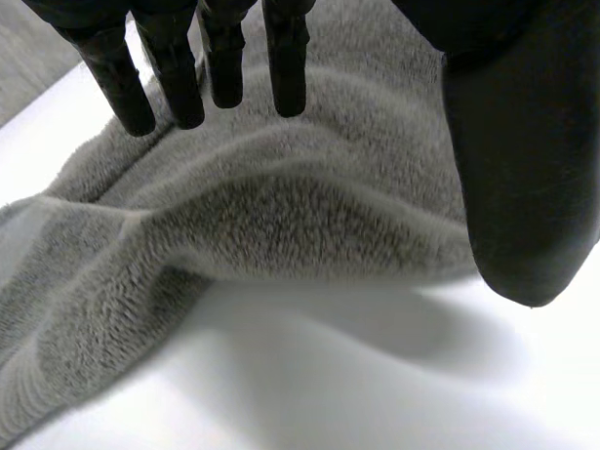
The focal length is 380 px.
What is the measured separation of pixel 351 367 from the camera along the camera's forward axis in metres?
0.174

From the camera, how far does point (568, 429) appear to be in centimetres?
13.9

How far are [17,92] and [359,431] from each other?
0.675 meters

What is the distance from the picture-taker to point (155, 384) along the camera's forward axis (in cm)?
19.9

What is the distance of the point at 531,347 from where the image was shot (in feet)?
0.520

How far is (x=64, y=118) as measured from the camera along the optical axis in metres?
0.493

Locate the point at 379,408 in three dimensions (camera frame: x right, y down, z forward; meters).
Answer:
(0.033, 0.078, 0.161)

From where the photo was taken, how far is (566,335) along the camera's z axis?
0.518 feet

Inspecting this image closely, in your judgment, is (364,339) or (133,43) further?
(133,43)

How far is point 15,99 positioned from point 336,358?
644 millimetres

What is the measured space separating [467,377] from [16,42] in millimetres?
714

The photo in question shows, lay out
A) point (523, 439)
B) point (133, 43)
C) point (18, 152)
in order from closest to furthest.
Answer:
point (523, 439) → point (18, 152) → point (133, 43)

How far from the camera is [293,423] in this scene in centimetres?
16.8

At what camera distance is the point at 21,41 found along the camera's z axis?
0.564 m

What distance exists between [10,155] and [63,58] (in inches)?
8.75

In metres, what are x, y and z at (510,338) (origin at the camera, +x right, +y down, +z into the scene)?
(0.090, 0.048, 0.163)

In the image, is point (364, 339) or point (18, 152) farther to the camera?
point (18, 152)

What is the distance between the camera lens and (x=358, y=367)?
173 millimetres

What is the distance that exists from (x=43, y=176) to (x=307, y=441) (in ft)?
1.314

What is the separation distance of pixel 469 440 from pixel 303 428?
6.7 cm

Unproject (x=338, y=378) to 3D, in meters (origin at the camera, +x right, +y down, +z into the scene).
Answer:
(0.017, 0.070, 0.173)

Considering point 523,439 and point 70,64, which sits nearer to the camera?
point 523,439

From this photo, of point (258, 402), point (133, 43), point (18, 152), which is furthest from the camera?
point (133, 43)
